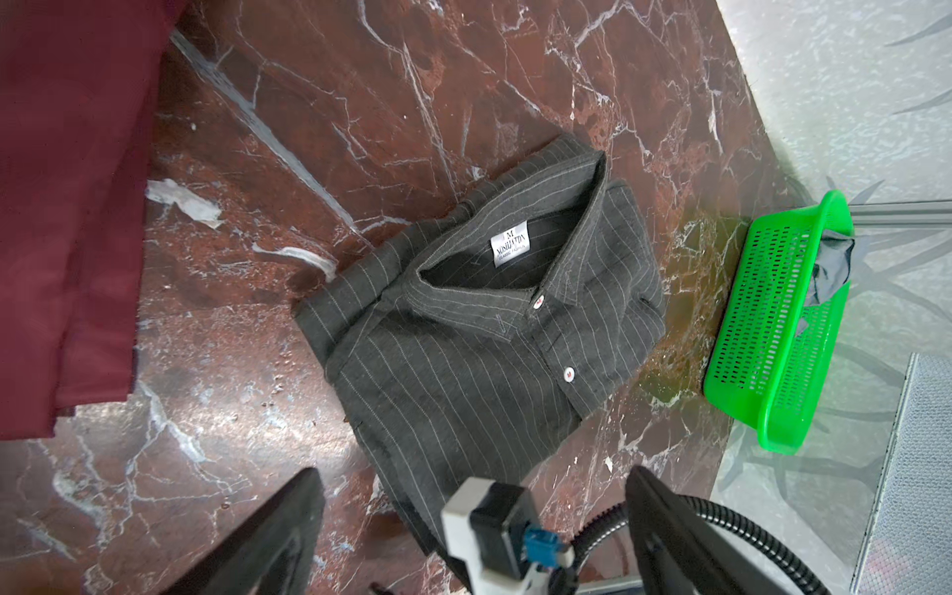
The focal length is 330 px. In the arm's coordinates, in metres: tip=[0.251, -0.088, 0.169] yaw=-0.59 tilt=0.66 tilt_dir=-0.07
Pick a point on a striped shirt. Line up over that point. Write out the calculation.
Striped shirt: pixel (464, 361)
Spot straight below the gripper: (349, 356)
Gap right in the picture ≈ 0.076 m
Gap up in the picture ≈ -0.015 m
Picture right, in the arm's axes = (cos(yaw), sin(yaw)) = (cos(-0.59), sin(-0.59)) = (0.831, -0.556)
Picture up, in the arm's axes = (-sin(yaw), cos(yaw)) = (0.556, 0.831)
Move = gap right × picture right + gap up × picture up = 0.076 × (0.831, -0.556) + (-0.015) × (0.556, 0.831) = (0.055, -0.055) m
Target = tip + move = (0.251, -0.088) + (0.055, -0.055) = (0.306, -0.143) m
Length of the move = √(0.055² + (-0.055)²) = 0.078 m
Lined up already (within 0.02 m)? 0.078 ≥ 0.02, so no
